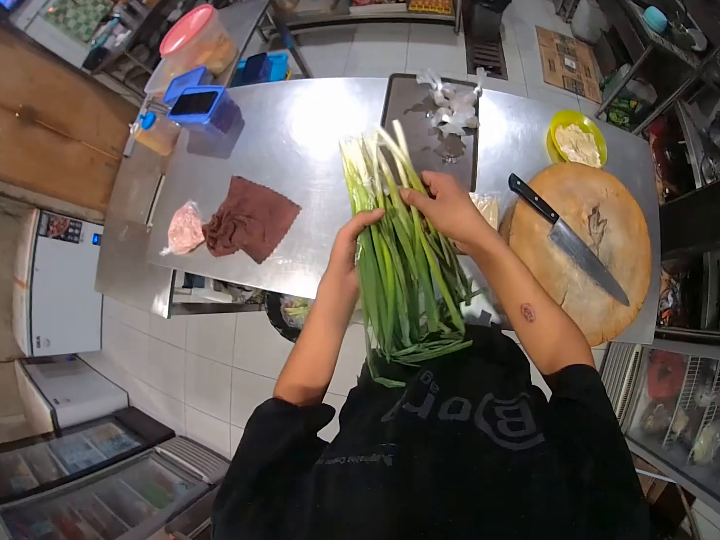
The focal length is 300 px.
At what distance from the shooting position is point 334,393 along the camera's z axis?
1.581 feet

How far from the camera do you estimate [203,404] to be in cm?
144.0

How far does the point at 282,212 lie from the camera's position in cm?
68.9

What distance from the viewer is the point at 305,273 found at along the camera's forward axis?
0.68 metres

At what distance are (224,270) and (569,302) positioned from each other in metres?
0.78

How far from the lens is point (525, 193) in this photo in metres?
0.50

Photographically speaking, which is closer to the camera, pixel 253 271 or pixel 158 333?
pixel 253 271

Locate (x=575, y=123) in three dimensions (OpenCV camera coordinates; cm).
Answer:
(54.8, -37.3, 55.3)

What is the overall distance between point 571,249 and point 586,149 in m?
0.28

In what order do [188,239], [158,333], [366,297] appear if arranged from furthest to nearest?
[158,333]
[188,239]
[366,297]

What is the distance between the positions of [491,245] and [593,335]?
37.1 centimetres

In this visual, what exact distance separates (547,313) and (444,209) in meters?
0.19

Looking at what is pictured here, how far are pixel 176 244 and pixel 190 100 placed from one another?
40.2 centimetres

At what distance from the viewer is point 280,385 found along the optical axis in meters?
0.42

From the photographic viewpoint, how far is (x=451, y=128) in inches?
22.86

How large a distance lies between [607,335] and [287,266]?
71.9 cm

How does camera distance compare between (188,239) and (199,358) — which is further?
(199,358)

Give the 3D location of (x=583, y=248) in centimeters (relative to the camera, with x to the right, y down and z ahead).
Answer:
(44.1, -4.3, 47.6)

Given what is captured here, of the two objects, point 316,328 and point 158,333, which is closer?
point 316,328

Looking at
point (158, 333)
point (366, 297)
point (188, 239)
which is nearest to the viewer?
point (366, 297)

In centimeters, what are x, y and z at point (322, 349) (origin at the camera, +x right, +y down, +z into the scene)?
(-5.5, 11.6, 42.9)

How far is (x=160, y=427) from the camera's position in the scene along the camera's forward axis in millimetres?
1354

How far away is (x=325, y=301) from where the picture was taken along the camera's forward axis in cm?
43.1
